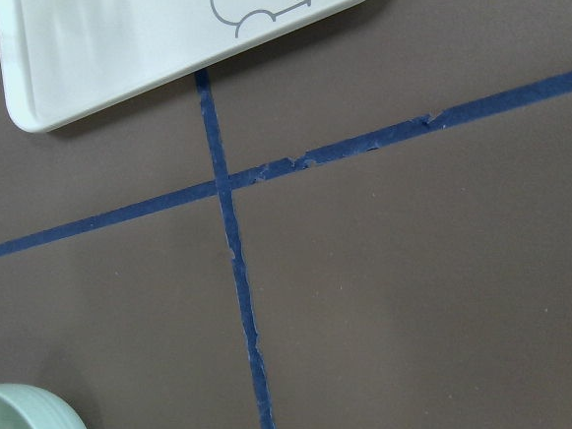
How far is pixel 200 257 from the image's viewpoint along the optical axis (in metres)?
0.301

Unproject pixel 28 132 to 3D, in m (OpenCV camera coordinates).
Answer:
(-0.195, -0.062, 0.349)

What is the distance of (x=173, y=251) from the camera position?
1.015ft

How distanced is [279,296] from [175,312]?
0.078 m

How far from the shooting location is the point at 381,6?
0.840ft

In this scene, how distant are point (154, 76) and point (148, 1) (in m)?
0.055

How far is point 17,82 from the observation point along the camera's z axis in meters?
0.362

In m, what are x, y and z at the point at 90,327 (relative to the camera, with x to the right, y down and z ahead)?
(-0.144, 0.083, 0.338)

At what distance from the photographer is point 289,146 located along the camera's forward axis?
0.277 meters

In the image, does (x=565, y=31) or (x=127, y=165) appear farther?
(x=127, y=165)

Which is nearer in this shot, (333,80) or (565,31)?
(565,31)

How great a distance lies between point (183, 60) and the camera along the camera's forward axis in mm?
304

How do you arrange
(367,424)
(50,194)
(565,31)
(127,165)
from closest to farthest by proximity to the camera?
(565,31)
(367,424)
(127,165)
(50,194)

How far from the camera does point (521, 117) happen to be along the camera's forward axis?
0.227 metres

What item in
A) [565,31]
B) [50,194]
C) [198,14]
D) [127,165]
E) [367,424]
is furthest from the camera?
[50,194]

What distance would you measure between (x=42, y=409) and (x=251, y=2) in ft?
0.956

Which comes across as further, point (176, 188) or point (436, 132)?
point (176, 188)

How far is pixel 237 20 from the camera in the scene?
29.0cm

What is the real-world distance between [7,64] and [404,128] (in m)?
0.314

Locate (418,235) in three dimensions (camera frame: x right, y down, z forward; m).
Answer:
(0.072, 0.012, 0.246)

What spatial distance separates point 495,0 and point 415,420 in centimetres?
22.6

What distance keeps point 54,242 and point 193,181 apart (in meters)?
0.134

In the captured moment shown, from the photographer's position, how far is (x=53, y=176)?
0.356m
